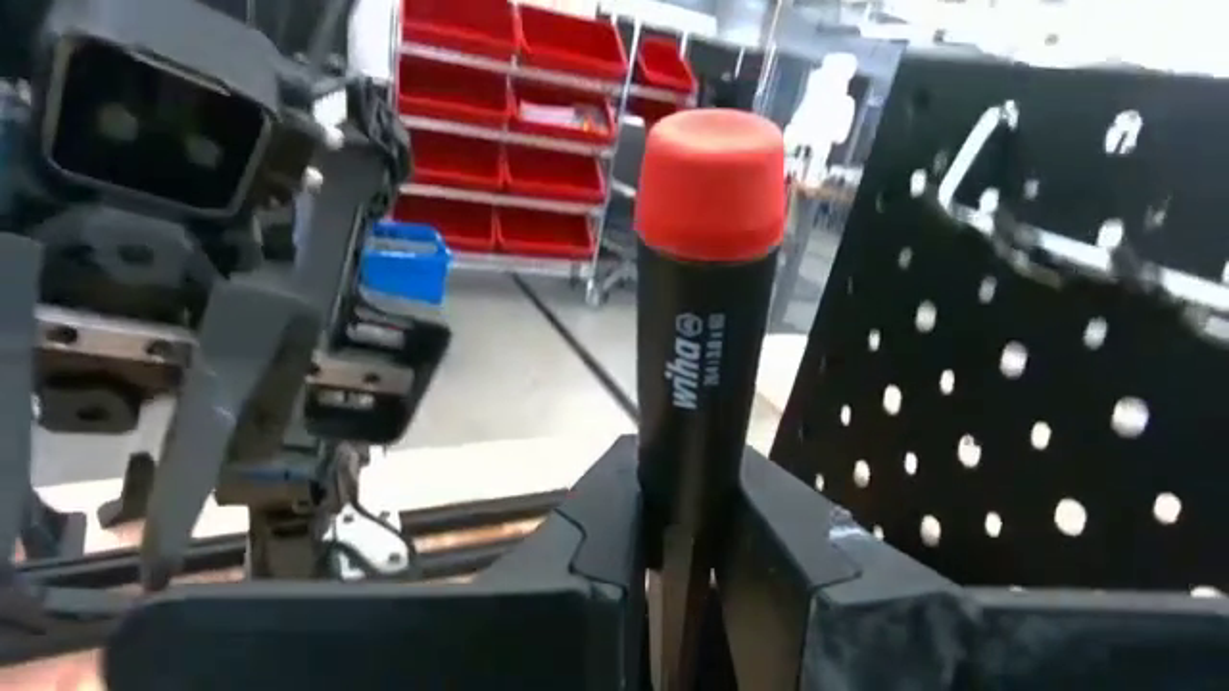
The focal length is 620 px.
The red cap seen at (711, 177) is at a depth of 6 cm.
